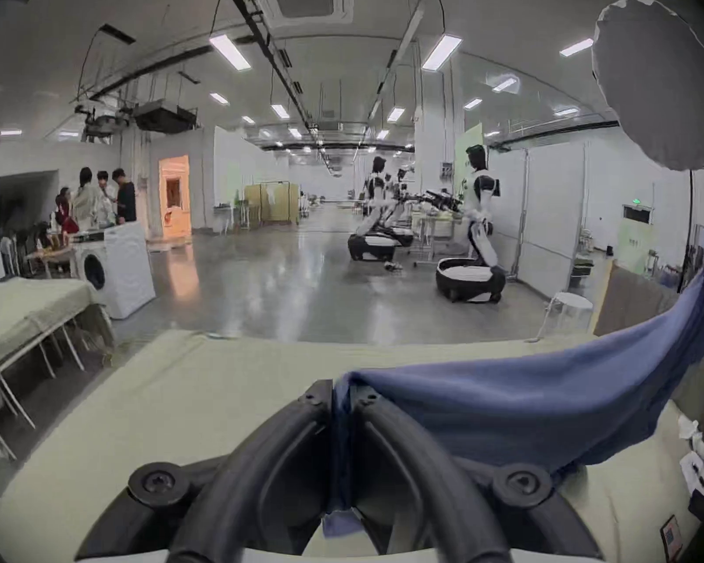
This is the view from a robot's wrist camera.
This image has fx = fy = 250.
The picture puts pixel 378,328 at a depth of 1.92 m.
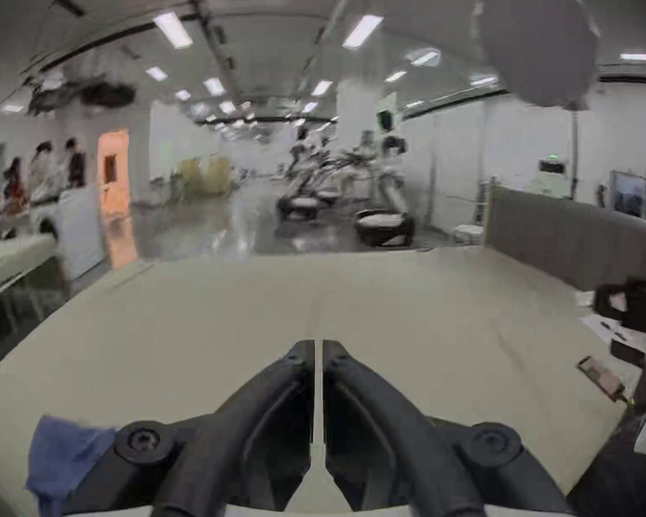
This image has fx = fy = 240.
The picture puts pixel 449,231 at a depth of 3.04 m.
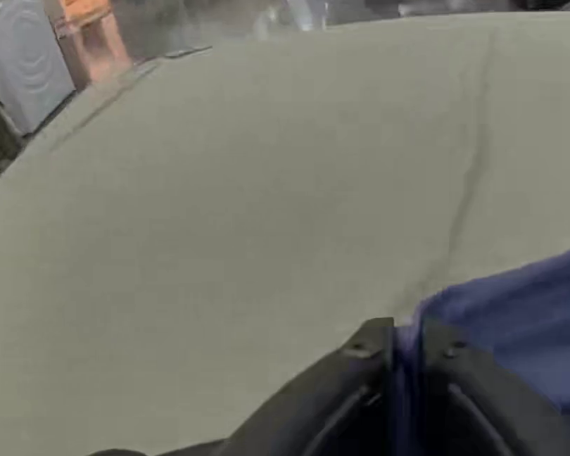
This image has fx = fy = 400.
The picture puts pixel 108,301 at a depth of 0.41 m.
